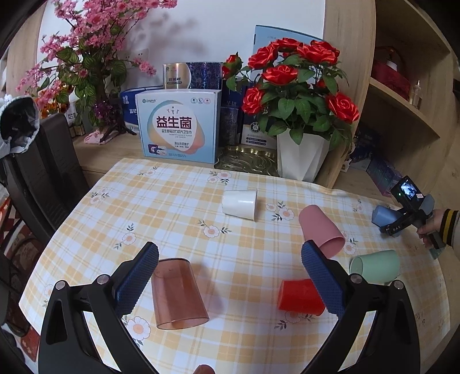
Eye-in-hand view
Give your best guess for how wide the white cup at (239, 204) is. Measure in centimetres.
About 6.8 cm, judging by the image.
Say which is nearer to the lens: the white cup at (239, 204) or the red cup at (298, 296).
That's the red cup.
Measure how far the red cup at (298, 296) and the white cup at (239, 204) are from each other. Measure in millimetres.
Somewhere around 204 mm.
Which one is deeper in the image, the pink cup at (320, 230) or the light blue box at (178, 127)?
The light blue box, it's more distant.
